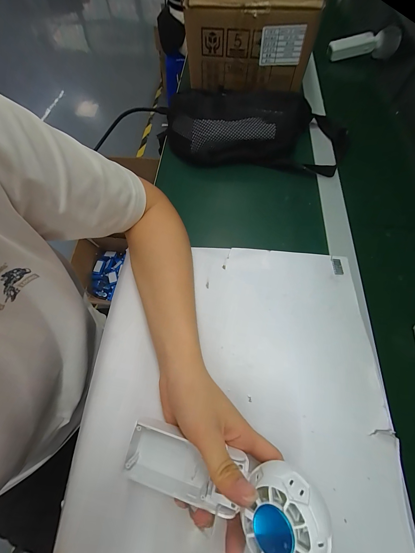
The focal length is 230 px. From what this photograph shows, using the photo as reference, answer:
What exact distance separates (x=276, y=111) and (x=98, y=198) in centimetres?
35.6

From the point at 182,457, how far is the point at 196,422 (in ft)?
0.19

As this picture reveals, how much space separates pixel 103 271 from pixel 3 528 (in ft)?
2.58

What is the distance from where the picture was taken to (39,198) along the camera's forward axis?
0.20m

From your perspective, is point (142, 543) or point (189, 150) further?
point (189, 150)

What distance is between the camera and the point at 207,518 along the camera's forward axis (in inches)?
7.27

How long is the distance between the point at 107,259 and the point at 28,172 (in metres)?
0.93

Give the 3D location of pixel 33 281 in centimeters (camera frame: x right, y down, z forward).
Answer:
(-17.0, 0.5, 22.9)

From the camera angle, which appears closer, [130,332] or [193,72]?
[130,332]

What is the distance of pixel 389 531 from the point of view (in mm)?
215

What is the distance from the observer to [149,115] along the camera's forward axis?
1.68 metres

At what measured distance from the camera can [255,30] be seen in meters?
0.38

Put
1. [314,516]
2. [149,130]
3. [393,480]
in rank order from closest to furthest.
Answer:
1. [314,516]
2. [393,480]
3. [149,130]

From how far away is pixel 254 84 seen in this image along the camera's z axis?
457mm

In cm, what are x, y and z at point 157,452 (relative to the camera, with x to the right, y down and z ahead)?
(-4.9, 17.4, 23.1)

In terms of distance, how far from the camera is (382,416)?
249mm

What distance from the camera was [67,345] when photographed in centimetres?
32.1

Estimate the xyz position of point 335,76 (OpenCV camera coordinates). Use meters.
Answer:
(0.341, -0.530, 0.621)

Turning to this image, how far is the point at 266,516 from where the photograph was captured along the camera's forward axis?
16.1 cm

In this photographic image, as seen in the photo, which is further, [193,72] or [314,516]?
[193,72]

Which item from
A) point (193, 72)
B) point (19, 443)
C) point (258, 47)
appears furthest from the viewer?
point (193, 72)

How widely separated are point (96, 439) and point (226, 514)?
0.17m

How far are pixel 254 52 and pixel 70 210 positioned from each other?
17.22 inches
